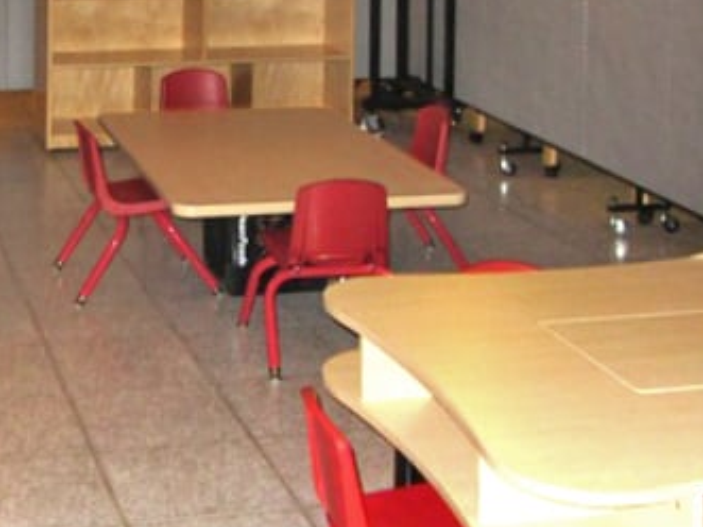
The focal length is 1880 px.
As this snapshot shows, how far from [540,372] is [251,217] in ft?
12.3

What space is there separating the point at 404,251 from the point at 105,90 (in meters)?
3.19

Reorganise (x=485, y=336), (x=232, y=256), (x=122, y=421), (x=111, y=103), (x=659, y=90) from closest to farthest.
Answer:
(x=485, y=336) < (x=122, y=421) < (x=232, y=256) < (x=659, y=90) < (x=111, y=103)

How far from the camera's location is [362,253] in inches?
263

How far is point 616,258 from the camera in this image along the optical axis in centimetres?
857

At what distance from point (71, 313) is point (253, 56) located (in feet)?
13.3

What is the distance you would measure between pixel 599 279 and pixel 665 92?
4.11m

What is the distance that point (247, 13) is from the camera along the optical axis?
11.6 metres

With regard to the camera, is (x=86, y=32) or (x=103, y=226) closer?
(x=103, y=226)

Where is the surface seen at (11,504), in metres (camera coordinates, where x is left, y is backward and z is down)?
(0.99, -5.47, 0.70)

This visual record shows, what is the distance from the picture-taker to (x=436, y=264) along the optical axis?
27.4 ft

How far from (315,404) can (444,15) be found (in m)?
7.95

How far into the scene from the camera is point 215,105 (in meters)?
8.94

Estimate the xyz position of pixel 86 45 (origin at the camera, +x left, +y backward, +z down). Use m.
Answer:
(1.61, -11.31, -1.32)

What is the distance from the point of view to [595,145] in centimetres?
986

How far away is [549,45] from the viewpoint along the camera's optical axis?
10.4m

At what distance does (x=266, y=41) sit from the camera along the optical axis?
11.7 meters

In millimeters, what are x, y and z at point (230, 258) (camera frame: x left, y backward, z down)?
(496, -7727, -21)

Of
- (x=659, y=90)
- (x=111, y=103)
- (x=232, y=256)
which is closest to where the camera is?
(x=232, y=256)

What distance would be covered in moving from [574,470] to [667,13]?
5679 millimetres

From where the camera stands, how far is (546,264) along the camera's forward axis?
8385 mm

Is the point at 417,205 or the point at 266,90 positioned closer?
the point at 417,205
